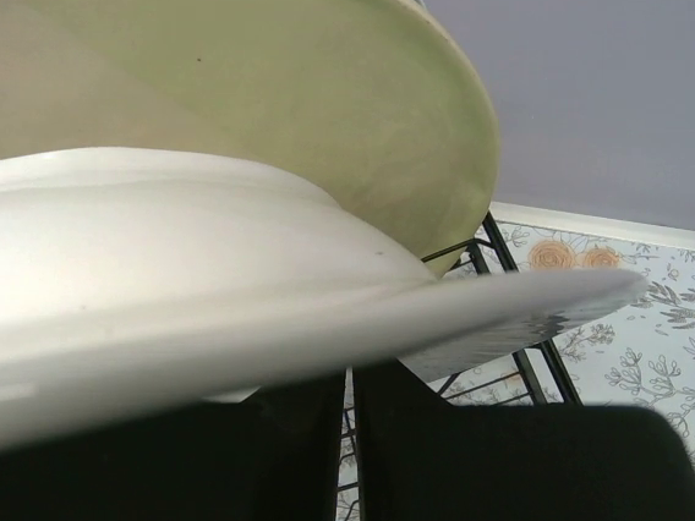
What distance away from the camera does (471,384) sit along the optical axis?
41.0cm

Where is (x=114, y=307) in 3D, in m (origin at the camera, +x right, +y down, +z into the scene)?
(-0.033, 0.007, 0.067)

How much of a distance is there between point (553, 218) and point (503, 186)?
0.186 ft

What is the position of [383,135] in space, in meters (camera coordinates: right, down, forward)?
(0.011, -0.039, 0.148)

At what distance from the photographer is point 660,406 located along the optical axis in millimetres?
361

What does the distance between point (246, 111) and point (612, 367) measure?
1.222ft

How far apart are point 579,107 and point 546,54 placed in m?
0.051

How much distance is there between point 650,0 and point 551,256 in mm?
222

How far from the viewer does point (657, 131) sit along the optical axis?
1.112 feet

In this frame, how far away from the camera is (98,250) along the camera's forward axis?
2.87 inches

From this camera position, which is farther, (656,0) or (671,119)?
(671,119)

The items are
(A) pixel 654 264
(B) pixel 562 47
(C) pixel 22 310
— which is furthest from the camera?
(A) pixel 654 264

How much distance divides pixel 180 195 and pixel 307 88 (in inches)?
2.32

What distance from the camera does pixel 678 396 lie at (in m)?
0.360

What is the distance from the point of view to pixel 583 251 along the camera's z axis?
1.401ft

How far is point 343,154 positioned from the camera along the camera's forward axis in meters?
0.152

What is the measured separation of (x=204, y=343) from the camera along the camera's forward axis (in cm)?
6.7

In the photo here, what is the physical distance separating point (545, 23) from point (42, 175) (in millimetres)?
311

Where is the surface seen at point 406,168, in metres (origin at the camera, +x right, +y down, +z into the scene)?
(0.020, -0.031, 0.163)

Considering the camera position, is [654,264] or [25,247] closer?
[25,247]

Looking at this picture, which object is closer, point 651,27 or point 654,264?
point 651,27

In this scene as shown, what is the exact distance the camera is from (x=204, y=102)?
0.399 feet

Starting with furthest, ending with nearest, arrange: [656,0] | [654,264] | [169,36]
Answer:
[654,264] > [656,0] > [169,36]
